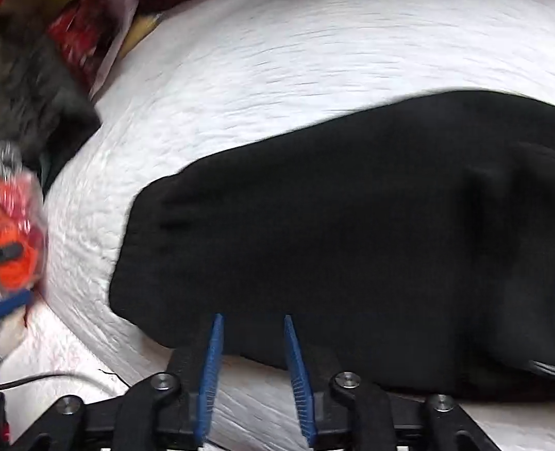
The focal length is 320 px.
estimated 3D distance, the bed seen at (343, 54) to the folded black pants seen at (385, 240) (centimeters): 16.7
lens-to-pixel (131, 351) distance (centimeters): 24.4
the bed seen at (343, 54) vs the folded black pants seen at (385, 240) nearer: folded black pants
camera range to pixel (260, 72) (centimeters): 26.8
